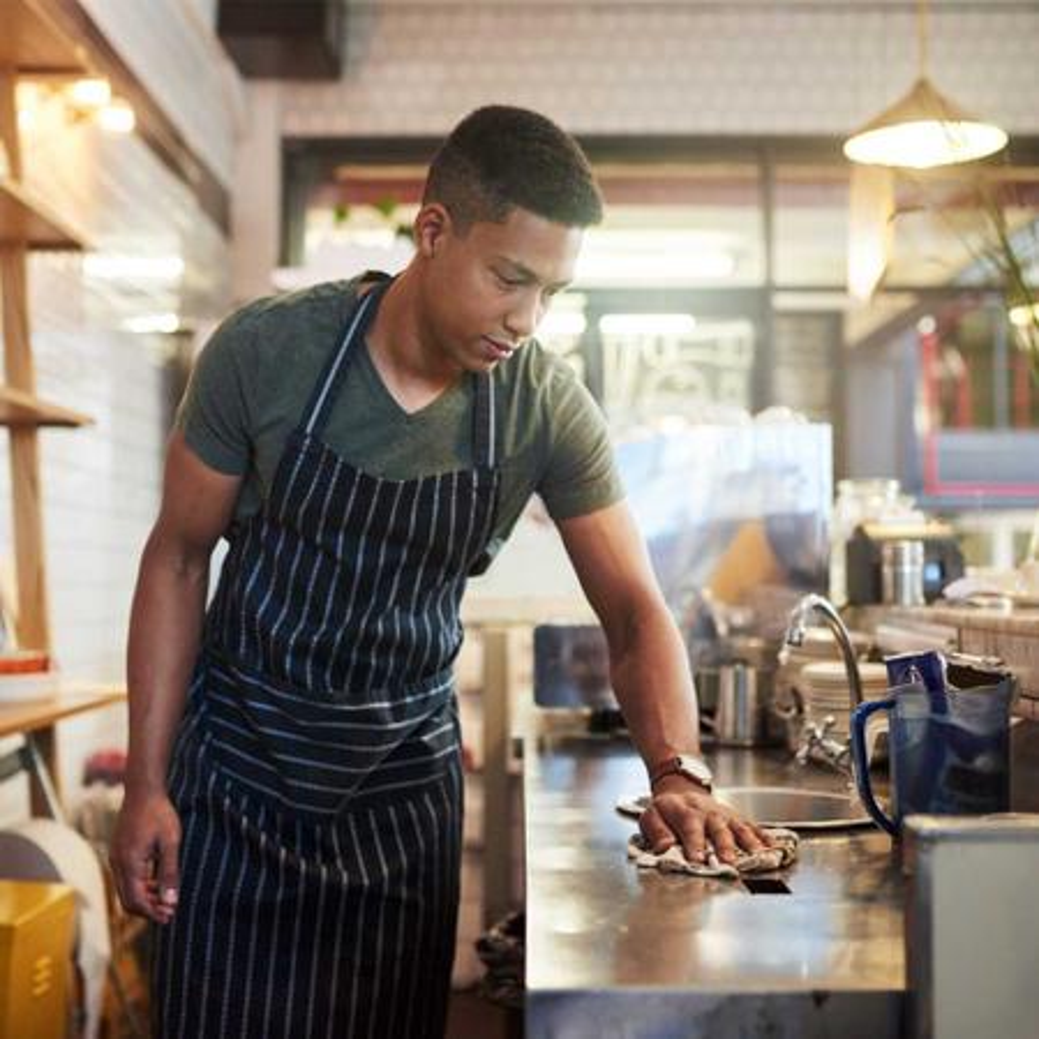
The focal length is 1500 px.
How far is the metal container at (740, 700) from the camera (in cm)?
283.0
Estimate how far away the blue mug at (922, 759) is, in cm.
153.7
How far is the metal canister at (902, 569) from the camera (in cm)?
319.3
